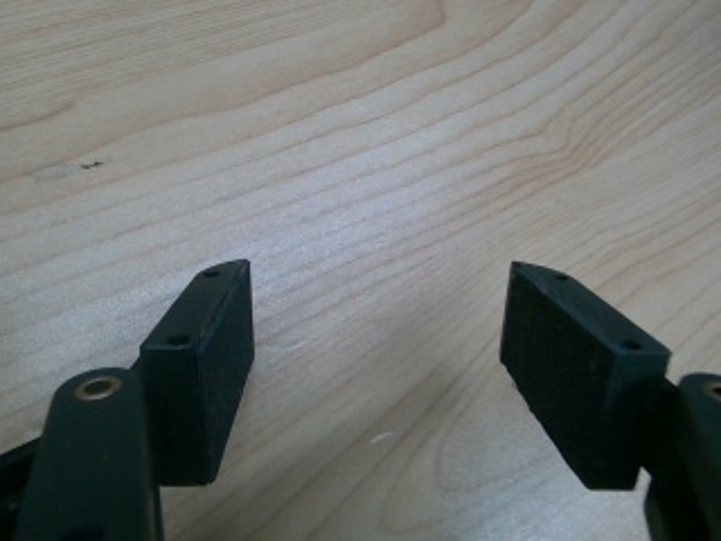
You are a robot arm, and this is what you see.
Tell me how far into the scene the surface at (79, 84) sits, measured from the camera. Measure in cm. 12.9 centimetres.
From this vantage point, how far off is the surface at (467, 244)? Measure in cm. 13.6 centimetres.
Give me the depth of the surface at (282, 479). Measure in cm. 9.9 centimetres.
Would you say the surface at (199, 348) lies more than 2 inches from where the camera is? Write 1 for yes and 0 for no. 1
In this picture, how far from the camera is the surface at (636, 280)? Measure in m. 0.144 metres.
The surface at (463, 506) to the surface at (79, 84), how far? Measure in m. 0.143 metres.
